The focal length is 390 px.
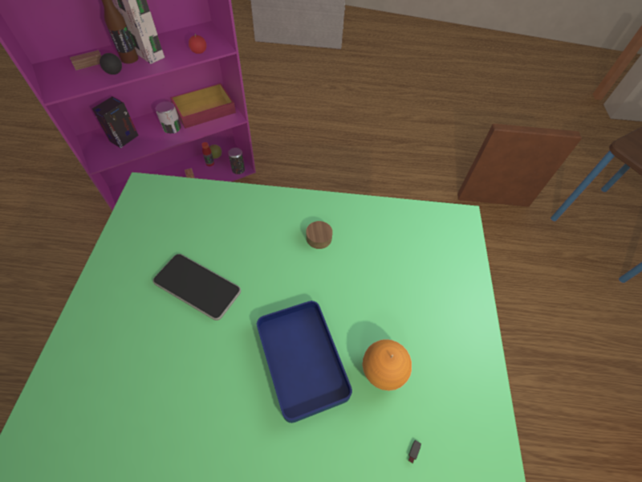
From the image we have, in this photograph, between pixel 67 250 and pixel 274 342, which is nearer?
pixel 274 342

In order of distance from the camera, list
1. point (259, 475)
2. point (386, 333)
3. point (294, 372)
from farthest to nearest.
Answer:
1. point (386, 333)
2. point (294, 372)
3. point (259, 475)

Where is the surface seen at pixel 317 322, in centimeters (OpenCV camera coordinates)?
(-0.7, 14.7, 69.8)

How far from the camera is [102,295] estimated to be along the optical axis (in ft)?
2.346

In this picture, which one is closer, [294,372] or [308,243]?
[294,372]

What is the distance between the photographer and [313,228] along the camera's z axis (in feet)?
2.587

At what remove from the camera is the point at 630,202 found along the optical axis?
1936 mm

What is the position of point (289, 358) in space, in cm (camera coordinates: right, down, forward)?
(-5.4, 20.1, 66.0)

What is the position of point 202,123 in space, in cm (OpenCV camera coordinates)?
(-51.0, -50.6, 166.6)

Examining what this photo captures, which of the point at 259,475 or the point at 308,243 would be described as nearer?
the point at 259,475

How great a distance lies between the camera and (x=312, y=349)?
0.671 meters

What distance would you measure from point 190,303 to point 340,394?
0.311 metres

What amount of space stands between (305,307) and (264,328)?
0.082 m

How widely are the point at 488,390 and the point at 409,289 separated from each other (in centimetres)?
21.4

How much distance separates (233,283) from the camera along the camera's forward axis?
28.78 inches

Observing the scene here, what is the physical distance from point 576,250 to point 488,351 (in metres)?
1.395

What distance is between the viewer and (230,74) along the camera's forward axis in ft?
5.267

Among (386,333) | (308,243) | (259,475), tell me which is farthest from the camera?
(308,243)

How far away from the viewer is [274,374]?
2.114 ft

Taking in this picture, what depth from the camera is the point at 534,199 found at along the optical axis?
1845mm

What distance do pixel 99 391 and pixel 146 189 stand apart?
1.402ft

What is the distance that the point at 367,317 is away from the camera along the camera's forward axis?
2.330 feet

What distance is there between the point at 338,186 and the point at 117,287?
1.334m
